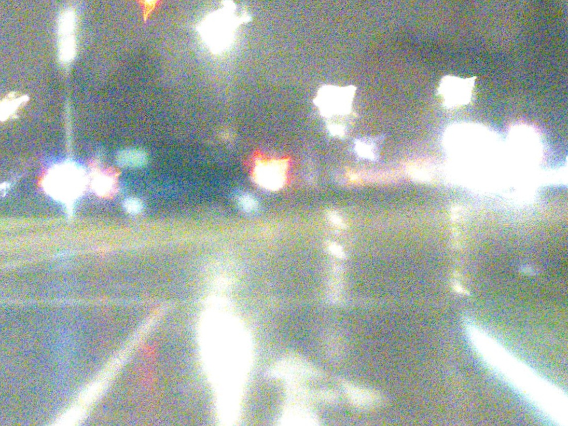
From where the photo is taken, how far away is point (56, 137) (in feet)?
167

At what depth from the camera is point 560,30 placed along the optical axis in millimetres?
26179

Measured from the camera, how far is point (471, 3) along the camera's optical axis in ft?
85.9

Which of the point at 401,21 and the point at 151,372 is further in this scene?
the point at 401,21

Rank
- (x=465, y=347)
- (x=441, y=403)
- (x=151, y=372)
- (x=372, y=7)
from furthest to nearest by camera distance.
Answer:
1. (x=372, y=7)
2. (x=465, y=347)
3. (x=151, y=372)
4. (x=441, y=403)

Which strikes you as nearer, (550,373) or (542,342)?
(550,373)

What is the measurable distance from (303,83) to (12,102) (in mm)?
25649

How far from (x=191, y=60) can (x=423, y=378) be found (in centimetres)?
1349

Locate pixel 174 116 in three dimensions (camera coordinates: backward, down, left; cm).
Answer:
(-2625, -142, 163)

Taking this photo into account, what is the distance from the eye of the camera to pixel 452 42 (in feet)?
85.8

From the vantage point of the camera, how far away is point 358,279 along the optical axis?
26240mm

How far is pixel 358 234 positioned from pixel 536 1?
4.31 metres

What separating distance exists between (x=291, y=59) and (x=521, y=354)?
43.3 ft

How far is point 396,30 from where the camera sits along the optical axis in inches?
1036

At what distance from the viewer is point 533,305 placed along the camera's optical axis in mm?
17197

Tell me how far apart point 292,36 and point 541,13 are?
3.68m

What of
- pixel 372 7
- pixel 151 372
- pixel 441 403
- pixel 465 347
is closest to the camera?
pixel 441 403

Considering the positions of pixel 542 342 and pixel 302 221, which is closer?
pixel 542 342

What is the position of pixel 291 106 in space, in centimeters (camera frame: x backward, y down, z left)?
(-2638, -158, -11)

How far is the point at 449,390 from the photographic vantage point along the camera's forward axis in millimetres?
12634

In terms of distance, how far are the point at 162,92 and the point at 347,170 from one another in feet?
9.76

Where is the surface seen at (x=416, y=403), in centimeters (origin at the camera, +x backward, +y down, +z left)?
(-1171, 125, -88)

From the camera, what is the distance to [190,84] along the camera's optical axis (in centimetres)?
2626
